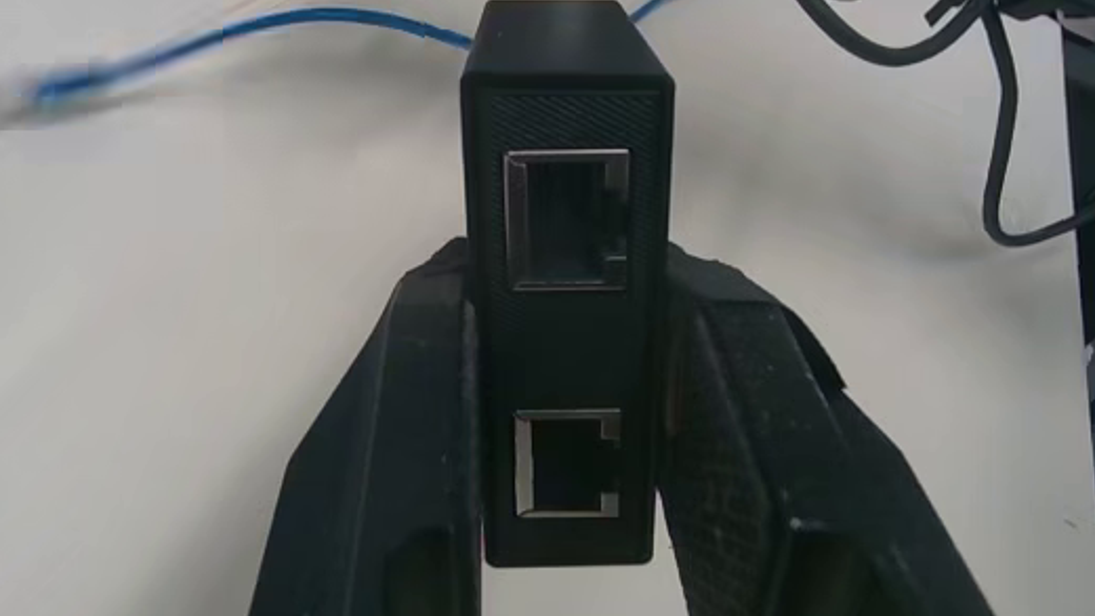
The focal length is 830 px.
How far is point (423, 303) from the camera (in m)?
0.080
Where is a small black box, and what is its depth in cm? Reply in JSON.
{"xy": [568, 97], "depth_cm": 7.6}
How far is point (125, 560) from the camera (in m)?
0.188
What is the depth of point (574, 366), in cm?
8.0
